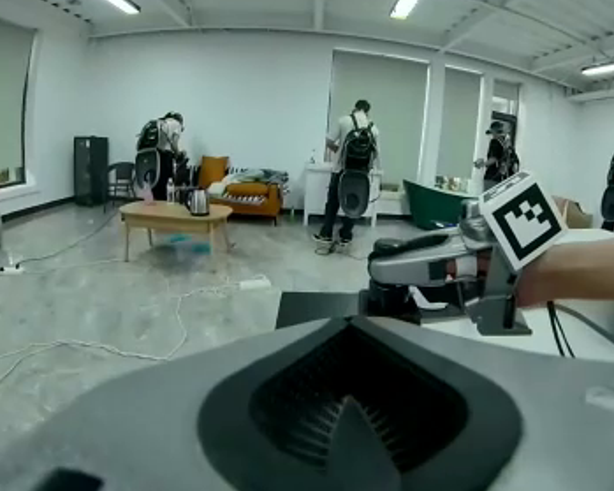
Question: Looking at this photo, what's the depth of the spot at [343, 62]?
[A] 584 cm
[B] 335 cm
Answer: B

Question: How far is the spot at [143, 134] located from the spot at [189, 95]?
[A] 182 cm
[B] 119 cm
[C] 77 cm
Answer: B

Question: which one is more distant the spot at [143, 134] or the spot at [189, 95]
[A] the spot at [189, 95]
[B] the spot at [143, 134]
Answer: A

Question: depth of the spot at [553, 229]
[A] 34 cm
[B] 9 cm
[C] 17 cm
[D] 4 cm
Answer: C

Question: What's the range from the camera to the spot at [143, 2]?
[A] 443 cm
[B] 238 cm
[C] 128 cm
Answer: B

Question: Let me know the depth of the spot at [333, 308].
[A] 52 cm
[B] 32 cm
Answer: A

